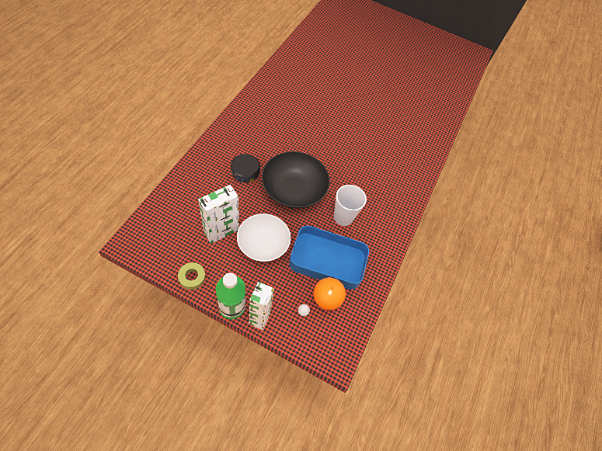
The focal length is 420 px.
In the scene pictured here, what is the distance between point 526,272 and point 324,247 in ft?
4.96

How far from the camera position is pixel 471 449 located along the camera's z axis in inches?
68.21

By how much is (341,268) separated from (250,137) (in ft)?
1.66

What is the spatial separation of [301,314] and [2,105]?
2.27 metres

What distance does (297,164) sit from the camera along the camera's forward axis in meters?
1.26

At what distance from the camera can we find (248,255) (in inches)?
42.29

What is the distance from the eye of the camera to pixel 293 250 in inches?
43.10

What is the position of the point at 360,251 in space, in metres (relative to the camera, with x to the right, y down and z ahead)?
(0.164, 0.072, 1.159)

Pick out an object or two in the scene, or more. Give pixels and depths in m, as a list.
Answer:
- bowl [295,179]: 1.253 m
- tray [328,256]: 1.141 m
- box [220,213]: 1.024 m
- can [245,168]: 1.214 m

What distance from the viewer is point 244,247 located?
1109 millimetres

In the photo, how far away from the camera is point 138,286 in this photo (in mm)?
1908

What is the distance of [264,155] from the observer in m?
1.29

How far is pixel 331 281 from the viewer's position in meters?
1.03

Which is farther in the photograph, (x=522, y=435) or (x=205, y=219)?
(x=522, y=435)

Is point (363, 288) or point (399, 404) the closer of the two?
point (363, 288)

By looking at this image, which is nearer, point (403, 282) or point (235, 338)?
point (235, 338)

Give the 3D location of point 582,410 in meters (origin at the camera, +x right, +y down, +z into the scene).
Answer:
(1.243, 0.815, 1.863)

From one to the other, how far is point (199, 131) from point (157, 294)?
97.8 centimetres
